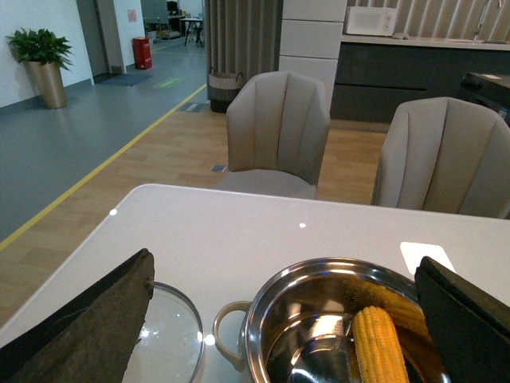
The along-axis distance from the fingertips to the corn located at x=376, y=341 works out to 156 mm.
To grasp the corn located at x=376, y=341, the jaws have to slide right.
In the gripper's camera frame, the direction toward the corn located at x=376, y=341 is down.
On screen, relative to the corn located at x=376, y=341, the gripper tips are higher.
